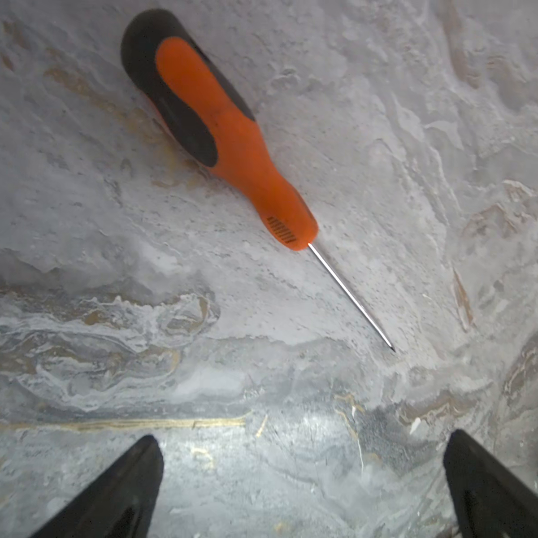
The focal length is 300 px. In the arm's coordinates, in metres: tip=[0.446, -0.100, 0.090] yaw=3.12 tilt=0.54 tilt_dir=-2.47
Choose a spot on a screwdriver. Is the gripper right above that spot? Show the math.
Screwdriver: pixel (204, 113)
Going straight down, the gripper lands at: (239, 361)
Offset right in the image: about -0.018 m
Offset up in the image: about 0.105 m
Image right, in the arm's axes = (cos(yaw), sin(yaw)) = (cos(3.12), sin(3.12)) = (-1.000, 0.022)
Image up, in the arm's axes = (-sin(yaw), cos(yaw)) = (-0.022, -1.000)
Move = offset right * image right + offset up * image up = -0.018 * (-1.000, 0.022) + 0.105 * (-0.022, -1.000) = (0.016, -0.105) m
Goal = tip + move = (0.446, -0.100) + (0.016, -0.105) = (0.462, -0.205) m
Distance to move = sqrt(0.016^2 + (-0.105)^2) = 0.106 m
Lined up (within 0.02 m)? 0.106 >= 0.02, so no
